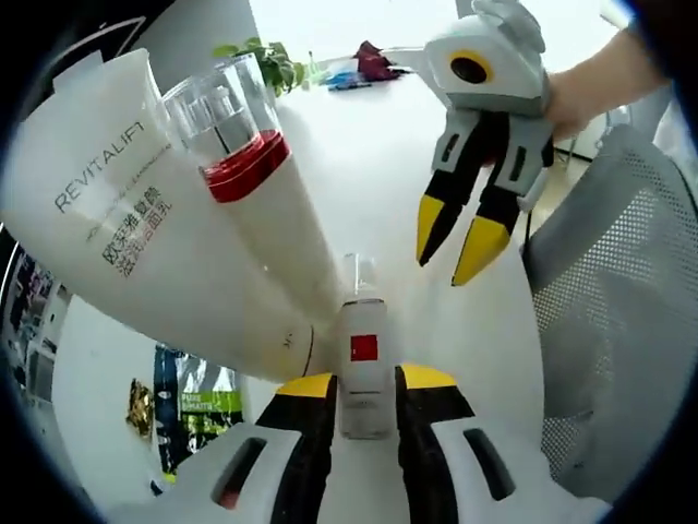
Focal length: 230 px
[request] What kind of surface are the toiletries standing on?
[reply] A smooth white tabletop
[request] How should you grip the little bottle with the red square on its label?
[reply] Gently, around its sides, keeping it upright
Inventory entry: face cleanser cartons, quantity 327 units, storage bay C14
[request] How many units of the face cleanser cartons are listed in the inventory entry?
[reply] The entry lists 327 units of face cleanser cartons.
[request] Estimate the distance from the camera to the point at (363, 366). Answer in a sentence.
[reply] The camera is separated from the point at (363, 366) by 0.113 meters.
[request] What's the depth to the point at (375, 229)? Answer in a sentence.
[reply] From the viewpoint of this photo, the point at (375, 229) is 0.219 meters away.
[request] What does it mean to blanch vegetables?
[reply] Boil briefly, then cool in ice water
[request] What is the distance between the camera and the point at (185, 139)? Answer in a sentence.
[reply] The distance from the camera to the point at (185, 139) is 0.050 meters.
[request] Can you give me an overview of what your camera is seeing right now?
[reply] I see a white table with a large white tube, a bottle with a clear cap and red band, and a small bottle with a red square between my yellow-tipped fingers. Another gripper with yellow tips is held by a hand on the right, next to a pale perforated basket. Some shiny packets lie on the left, and a green plant is in the background.
